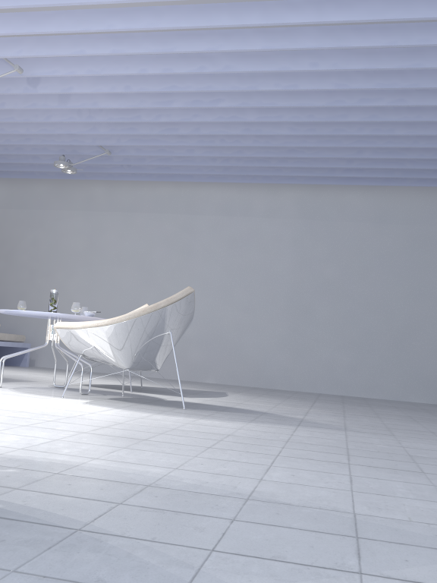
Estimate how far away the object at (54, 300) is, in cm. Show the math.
Edges: (54, 288), (52, 312)
True size ≈ 17.3 cm
Apparent size = √((54 − 52)² + (312 − 288)²) = 24 px
Focal length ≈ 670 px
Distance = focal length × true size / apparent size = 670 × 17.3 / 24 = 483.0 cm
